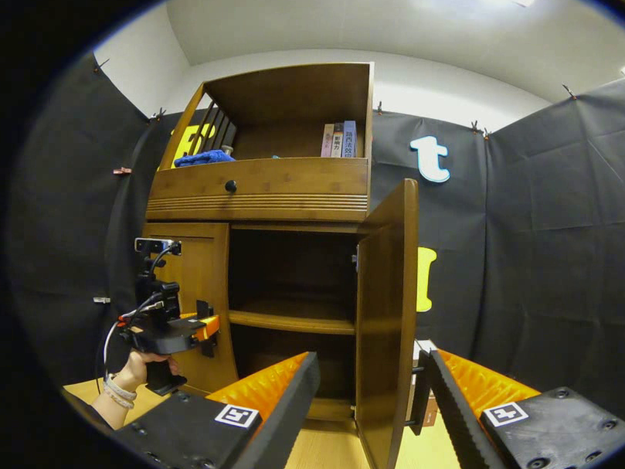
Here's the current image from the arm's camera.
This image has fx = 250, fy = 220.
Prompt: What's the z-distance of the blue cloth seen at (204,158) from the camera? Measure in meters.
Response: Roughly 0.588 m.

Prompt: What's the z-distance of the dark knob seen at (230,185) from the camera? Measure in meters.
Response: Roughly 0.490 m.

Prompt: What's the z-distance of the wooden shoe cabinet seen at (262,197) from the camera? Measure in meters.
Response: Roughly 0.491 m.

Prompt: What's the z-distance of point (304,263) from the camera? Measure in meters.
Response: Roughly 0.817 m.

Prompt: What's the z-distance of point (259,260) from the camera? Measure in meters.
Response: Roughly 0.830 m.

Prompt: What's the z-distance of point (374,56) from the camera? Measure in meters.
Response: Roughly 1.672 m.

